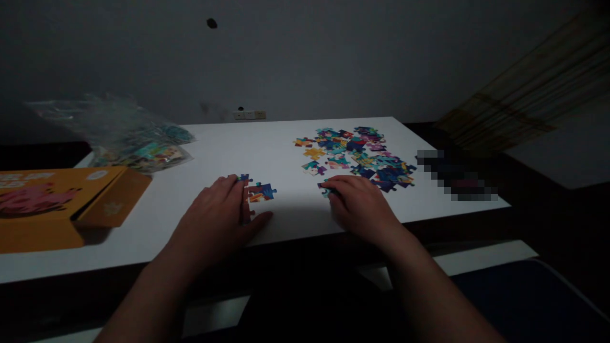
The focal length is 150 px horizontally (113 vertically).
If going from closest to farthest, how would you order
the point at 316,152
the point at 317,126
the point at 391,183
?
the point at 391,183 → the point at 316,152 → the point at 317,126

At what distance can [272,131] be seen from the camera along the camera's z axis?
44.0 centimetres

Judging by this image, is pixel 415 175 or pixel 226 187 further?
pixel 415 175

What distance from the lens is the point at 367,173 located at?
35.5 centimetres

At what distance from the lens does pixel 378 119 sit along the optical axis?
1.756ft

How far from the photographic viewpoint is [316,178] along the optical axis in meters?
0.332

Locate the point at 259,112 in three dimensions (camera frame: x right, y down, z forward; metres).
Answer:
(-0.368, -0.630, 1.168)

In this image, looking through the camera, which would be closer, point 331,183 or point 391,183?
point 331,183

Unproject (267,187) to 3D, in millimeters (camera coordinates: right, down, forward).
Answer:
(-79, 45, 302)

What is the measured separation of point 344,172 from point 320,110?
1.131m

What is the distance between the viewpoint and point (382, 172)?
35.9cm

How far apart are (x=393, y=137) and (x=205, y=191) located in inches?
20.66

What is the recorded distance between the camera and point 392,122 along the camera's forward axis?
1.741ft

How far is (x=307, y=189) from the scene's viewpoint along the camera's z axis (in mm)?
311

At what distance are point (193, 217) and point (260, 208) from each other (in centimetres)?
10.3

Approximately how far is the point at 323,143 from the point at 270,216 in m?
0.282

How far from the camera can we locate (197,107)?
1074mm

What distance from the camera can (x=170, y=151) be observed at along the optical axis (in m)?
0.304

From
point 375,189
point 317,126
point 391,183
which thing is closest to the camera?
point 375,189

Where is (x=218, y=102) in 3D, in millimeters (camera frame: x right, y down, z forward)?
(-670, -699, 1085)

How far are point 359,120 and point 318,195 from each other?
1.307 feet

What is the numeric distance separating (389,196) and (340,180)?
0.116 meters

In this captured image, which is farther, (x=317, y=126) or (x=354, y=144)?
(x=317, y=126)
